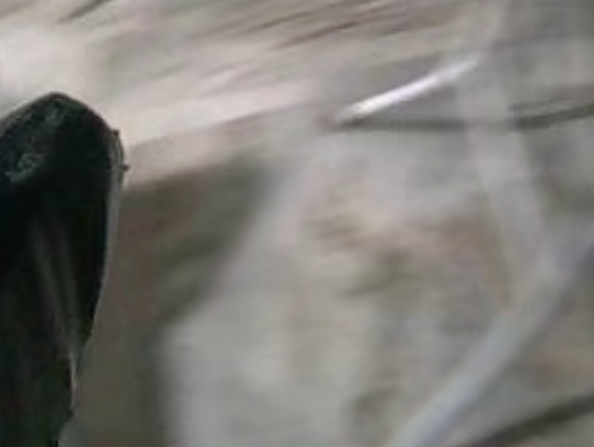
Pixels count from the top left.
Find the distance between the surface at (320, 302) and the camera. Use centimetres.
Depth: 103.5 centimetres.
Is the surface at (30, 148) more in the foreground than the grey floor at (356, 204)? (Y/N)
Y
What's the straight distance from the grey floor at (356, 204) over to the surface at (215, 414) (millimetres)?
~305 millimetres
